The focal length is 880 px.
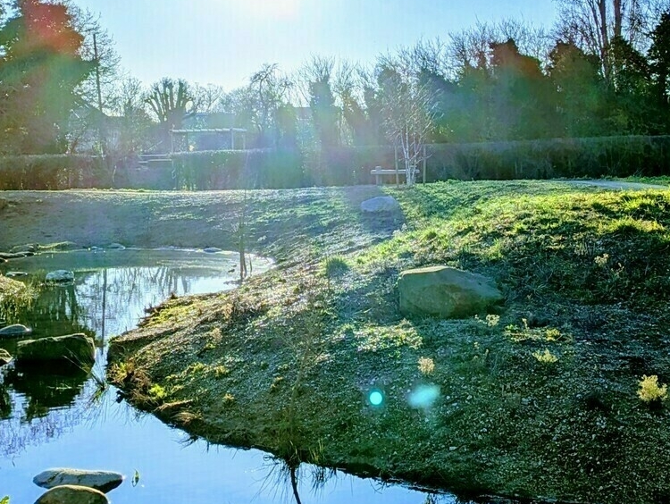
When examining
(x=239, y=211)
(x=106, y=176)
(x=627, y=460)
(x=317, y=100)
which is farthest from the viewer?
(x=317, y=100)

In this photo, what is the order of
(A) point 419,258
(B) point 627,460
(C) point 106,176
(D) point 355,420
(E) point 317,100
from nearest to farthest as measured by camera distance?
1. (B) point 627,460
2. (D) point 355,420
3. (A) point 419,258
4. (C) point 106,176
5. (E) point 317,100

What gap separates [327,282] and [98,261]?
1003 cm

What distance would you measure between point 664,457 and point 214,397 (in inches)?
181

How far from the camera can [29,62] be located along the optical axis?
38.1 m

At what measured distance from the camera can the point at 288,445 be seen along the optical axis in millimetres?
8324

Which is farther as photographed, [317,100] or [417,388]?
[317,100]

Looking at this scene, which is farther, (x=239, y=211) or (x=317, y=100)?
(x=317, y=100)

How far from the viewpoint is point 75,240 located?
2356cm

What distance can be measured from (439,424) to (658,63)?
94.9 feet

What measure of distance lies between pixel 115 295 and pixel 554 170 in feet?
50.9

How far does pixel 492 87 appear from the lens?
3596 cm

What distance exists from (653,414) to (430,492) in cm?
205

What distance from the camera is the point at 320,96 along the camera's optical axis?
43162 millimetres

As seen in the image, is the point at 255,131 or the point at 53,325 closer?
the point at 53,325

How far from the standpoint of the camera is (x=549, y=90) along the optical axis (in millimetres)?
35282

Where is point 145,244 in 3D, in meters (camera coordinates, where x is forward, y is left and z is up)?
(23.29, 4.98, 0.25)

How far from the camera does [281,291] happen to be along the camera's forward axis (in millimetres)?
12466

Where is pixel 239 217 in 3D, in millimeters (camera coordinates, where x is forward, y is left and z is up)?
(23519, 2530, 959)

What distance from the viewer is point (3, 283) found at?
680 inches

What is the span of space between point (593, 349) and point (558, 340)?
1.30ft

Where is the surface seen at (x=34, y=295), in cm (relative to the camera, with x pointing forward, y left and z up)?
(1641, 552, -76)

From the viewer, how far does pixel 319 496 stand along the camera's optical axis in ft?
23.9
